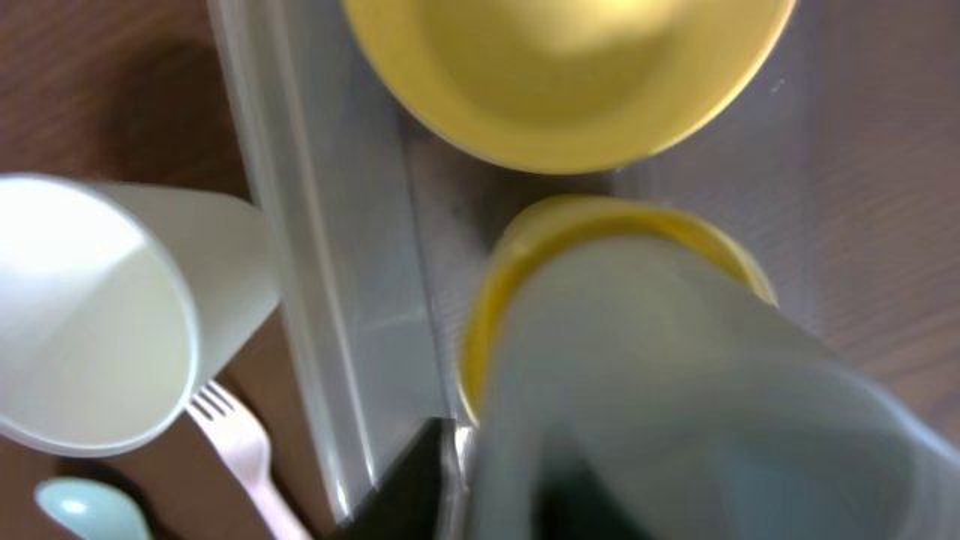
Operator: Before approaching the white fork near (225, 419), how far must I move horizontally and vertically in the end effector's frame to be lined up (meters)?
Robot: 0.116m to the left; 0.085m down
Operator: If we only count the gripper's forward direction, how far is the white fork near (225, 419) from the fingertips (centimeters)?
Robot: roughly 9.7cm
